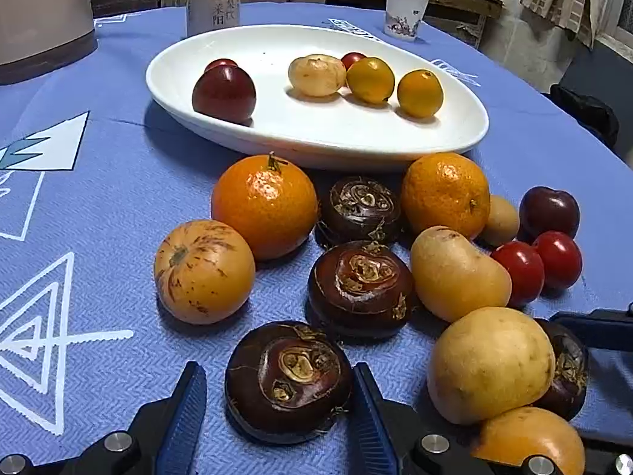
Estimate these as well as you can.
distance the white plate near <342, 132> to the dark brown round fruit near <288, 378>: 18 cm
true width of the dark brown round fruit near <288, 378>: 4 cm
